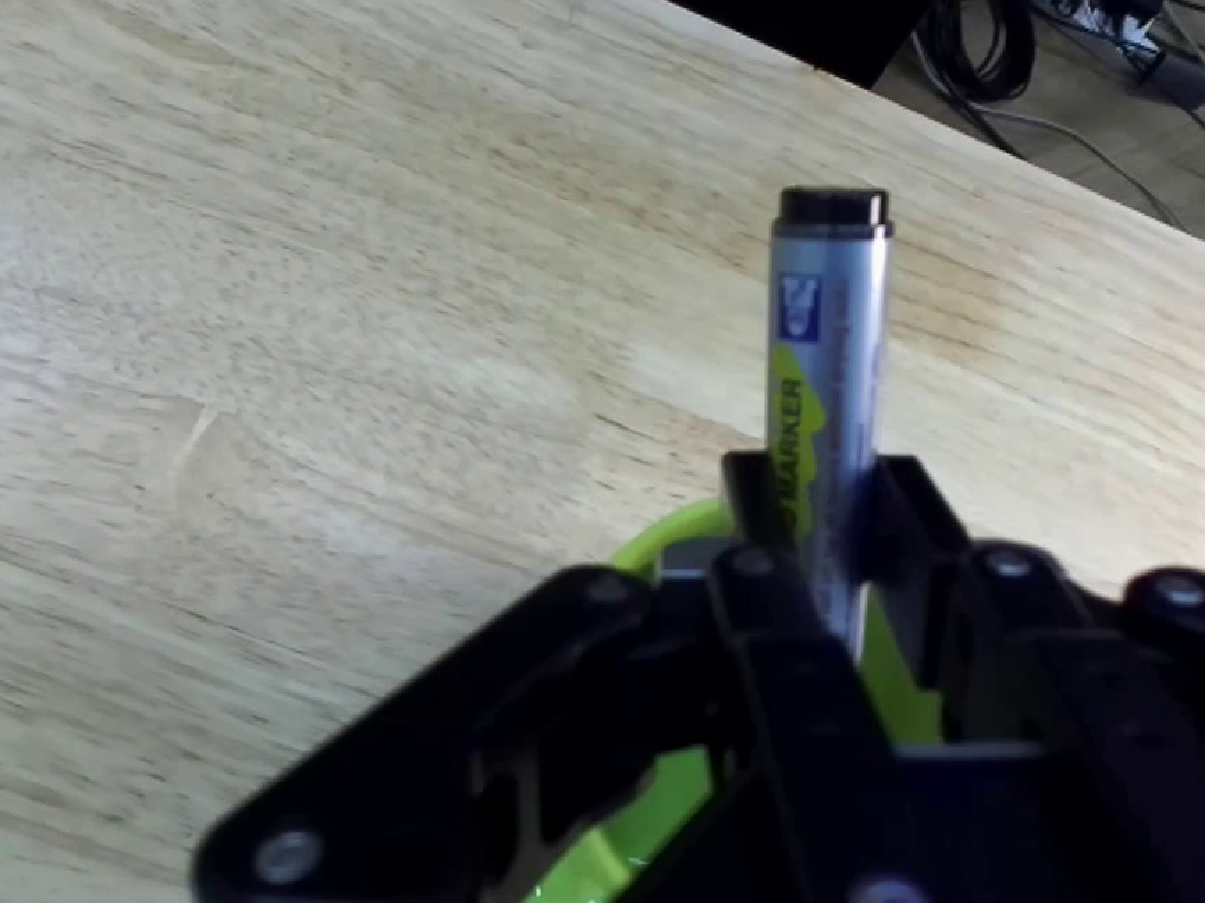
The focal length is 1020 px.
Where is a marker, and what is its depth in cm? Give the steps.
Position in the image: (834, 230)
Opposite edges: (767, 416), (874, 423)
Apparent size = √((874 - 767)² + (423 - 416)²) = 107 px
Real size ≈ 1.7 cm
Depth = focal length · real size / apparent size = 1020 · 1.7 / 107 = 16.2 cm
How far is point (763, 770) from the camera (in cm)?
8.6
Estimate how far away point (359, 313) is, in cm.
29.3
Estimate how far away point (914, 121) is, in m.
0.36
